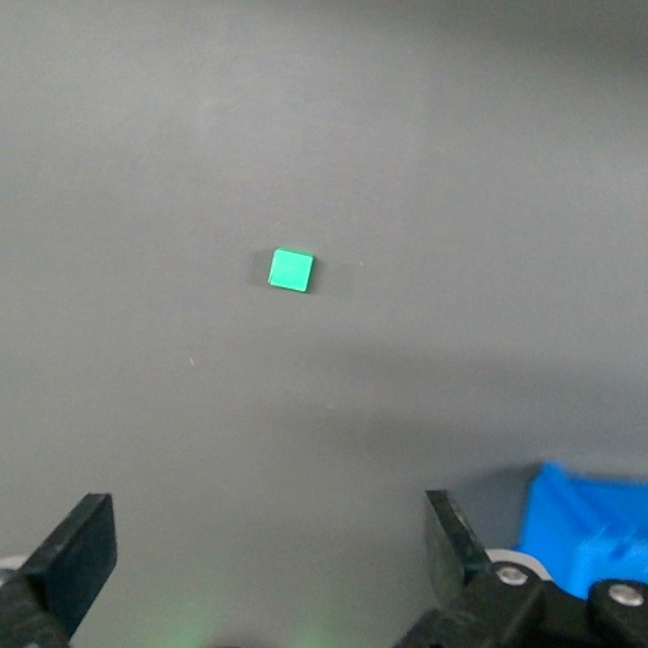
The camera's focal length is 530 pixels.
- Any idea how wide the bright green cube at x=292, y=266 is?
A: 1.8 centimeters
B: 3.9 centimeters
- B
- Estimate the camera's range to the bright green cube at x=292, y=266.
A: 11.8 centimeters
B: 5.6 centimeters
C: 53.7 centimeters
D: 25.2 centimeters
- C
